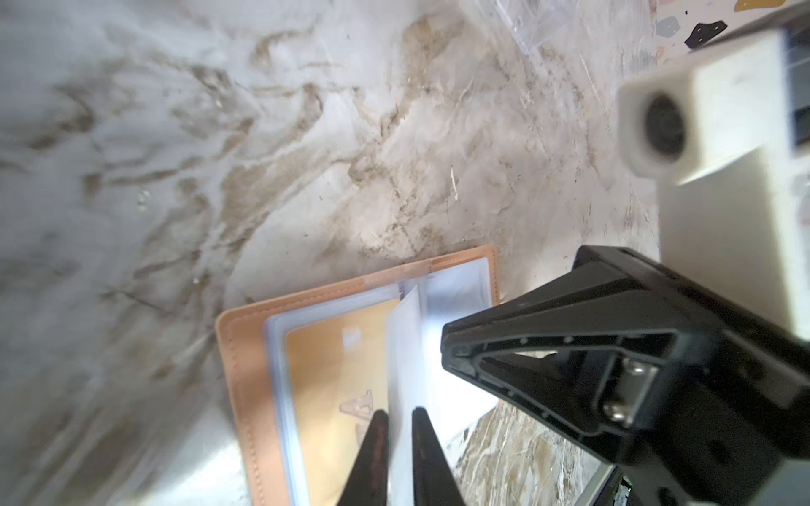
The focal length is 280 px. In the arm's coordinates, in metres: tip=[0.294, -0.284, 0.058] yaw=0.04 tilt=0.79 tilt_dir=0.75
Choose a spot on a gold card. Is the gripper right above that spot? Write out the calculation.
Gold card: at (336, 350)
Going straight down, the gripper lands at: (337, 388)
Offset right in the image ≈ -0.001 m
Offset up in the image ≈ 0.016 m
Image right, in the arm's axes = (cos(yaw), sin(yaw)) = (cos(0.04), sin(0.04)) = (0.999, 0.040)
Image up, in the arm's axes = (-sin(yaw), cos(yaw)) = (-0.040, 0.999)
Move = offset right × image right + offset up × image up = -0.001 × (0.999, 0.040) + 0.016 × (-0.040, 0.999) = (-0.002, 0.016) m
Target = tip + move = (0.294, -0.284) + (-0.002, 0.016) = (0.292, -0.268) m
Length of the move = √((-0.002)² + 0.016²) = 0.016 m
Lined up (within 0.02 m)? 0.016 < 0.02, so yes
